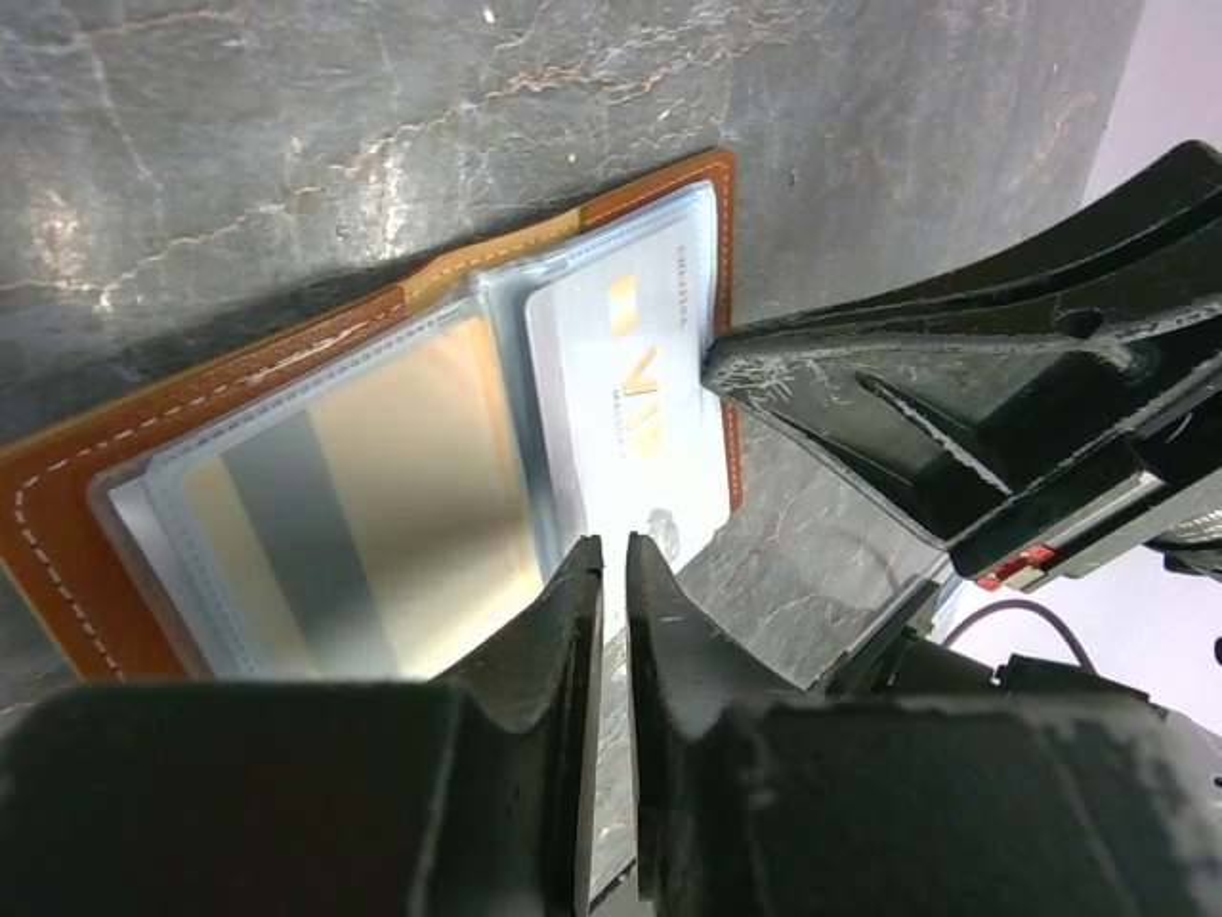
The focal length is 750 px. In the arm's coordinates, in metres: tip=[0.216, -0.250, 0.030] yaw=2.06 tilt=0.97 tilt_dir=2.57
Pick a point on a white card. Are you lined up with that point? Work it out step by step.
White card: at (621, 383)
Going straight down, the gripper lands at: (550, 532)
Gap right in the picture ≈ 0.019 m
Gap up in the picture ≈ 0.029 m
Picture right, in the arm's axes = (cos(yaw), sin(yaw)) = (cos(2.06), sin(2.06)) = (-0.470, 0.883)
Picture up, in the arm's axes = (-sin(yaw), cos(yaw)) = (-0.883, -0.470)
Move = gap right × picture right + gap up × picture up = 0.019 × (-0.470, 0.883) + 0.029 × (-0.883, -0.470) = (-0.035, 0.003) m
New position = tip + move = (0.216, -0.250) + (-0.035, 0.003) = (0.181, -0.247) m
Distance to move = √((-0.035)² + 0.003²) = 0.035 m
Lined up (within 0.02 m)? 0.035 ≥ 0.02, so no
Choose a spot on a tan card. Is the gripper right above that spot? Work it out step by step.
Tan card: at (382, 497)
Going straight down, the gripper lands at: (550, 532)
Gap right in the picture ≈ -0.037 m
Gap up in the picture ≈ 0.024 m
Picture right, in the arm's axes = (cos(yaw), sin(yaw)) = (cos(2.06), sin(2.06)) = (-0.470, 0.883)
Picture up, in the arm's axes = (-sin(yaw), cos(yaw)) = (-0.883, -0.470)
Move = gap right × picture right + gap up × picture up = -0.037 × (-0.470, 0.883) + 0.024 × (-0.883, -0.470) = (-0.004, -0.044) m
New position = tip + move = (0.216, -0.250) + (-0.004, -0.044) = (0.212, -0.294) m
Distance to move = √((-0.004)² + (-0.044)²) = 0.044 m
Lined up (within 0.02 m)? 0.044 ≥ 0.02, so no
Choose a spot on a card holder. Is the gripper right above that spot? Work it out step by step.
Card holder: at (58, 535)
Going straight down, the gripper lands at: (550, 532)
Gap right in the picture ≈ -0.079 m
Gap up in the picture ≈ 0.036 m
Picture right, in the arm's axes = (cos(yaw), sin(yaw)) = (cos(2.06), sin(2.06)) = (-0.470, 0.883)
Picture up, in the arm's axes = (-sin(yaw), cos(yaw)) = (-0.883, -0.470)
Move = gap right × picture right + gap up × picture up = -0.079 × (-0.470, 0.883) + 0.036 × (-0.883, -0.470) = (0.005, -0.087) m
New position = tip + move = (0.216, -0.250) + (0.005, -0.087) = (0.221, -0.337) m
Distance to move = √(0.005² + (-0.087)²) = 0.087 m
Lined up (within 0.02 m)? 0.087 ≥ 0.02, so no
